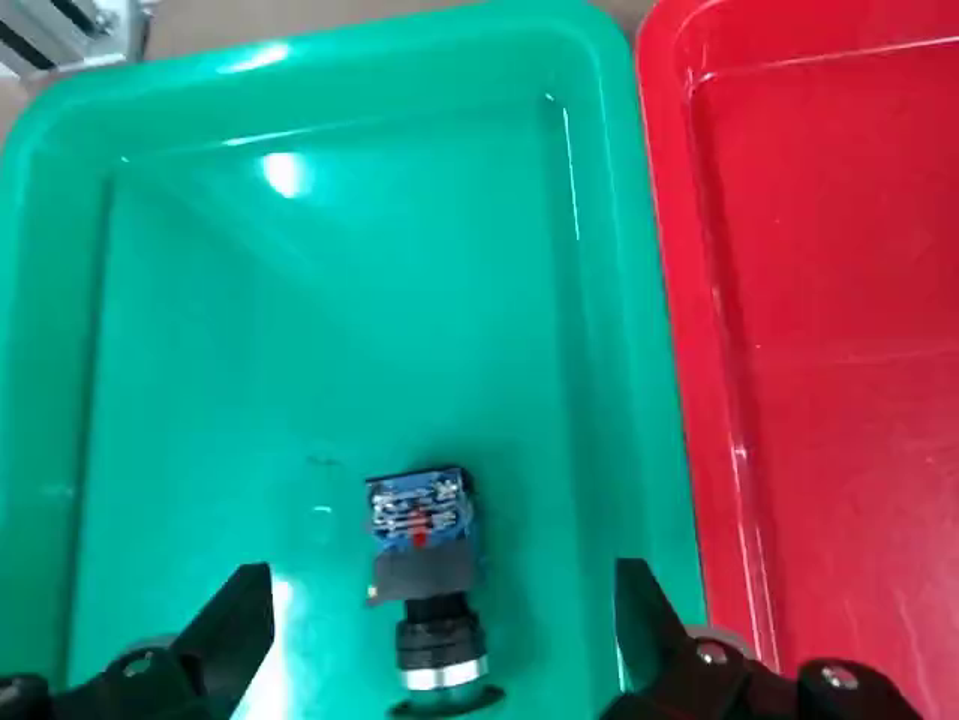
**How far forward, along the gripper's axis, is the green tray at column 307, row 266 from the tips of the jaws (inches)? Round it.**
4 in

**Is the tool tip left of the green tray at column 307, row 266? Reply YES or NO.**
NO

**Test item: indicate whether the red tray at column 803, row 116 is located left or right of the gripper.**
right

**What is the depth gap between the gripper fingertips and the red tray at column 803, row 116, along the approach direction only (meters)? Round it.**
0.09 m

